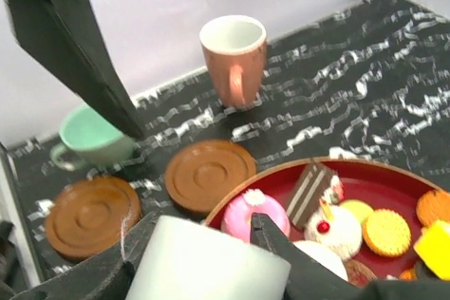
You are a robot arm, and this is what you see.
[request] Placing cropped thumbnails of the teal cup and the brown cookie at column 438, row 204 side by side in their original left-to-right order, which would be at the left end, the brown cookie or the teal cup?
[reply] the teal cup
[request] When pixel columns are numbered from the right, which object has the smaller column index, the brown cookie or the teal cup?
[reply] the brown cookie
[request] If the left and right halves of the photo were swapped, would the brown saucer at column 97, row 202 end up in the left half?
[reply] no
